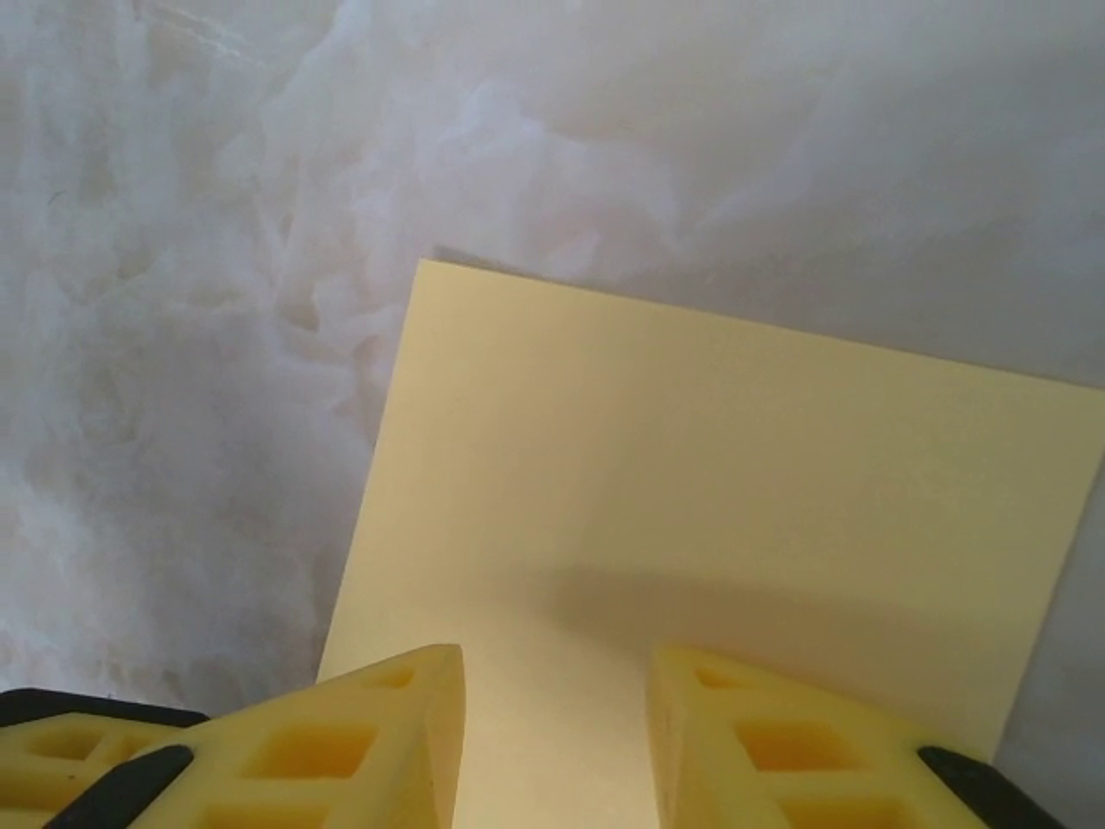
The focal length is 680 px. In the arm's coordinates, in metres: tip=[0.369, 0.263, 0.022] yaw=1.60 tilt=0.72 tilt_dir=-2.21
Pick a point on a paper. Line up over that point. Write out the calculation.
Paper: at (612, 475)
Where the gripper would land: (604, 650)
Offset right in the picture ≈ 0.003 m
Offset up in the picture ≈ 0.028 m
Picture right, in the arm's axes = (cos(yaw), sin(yaw)) = (cos(1.60), sin(1.60)) = (-0.029, 1.000)
Picture up, in the arm's axes = (-sin(yaw), cos(yaw)) = (-1.000, -0.029)
Move = offset right * picture right + offset up * picture up = 0.003 * (-0.029, 1.000) + 0.028 * (-1.000, -0.029) = (-0.028, 0.002) m
New position = tip + move = (0.369, 0.263) + (-0.028, 0.002) = (0.341, 0.265) m
Length of the move = sqrt((-0.028)^2 + 0.002^2) = 0.028 m
Already lined up (within 0.02 m)? 0.028 >= 0.02, so no
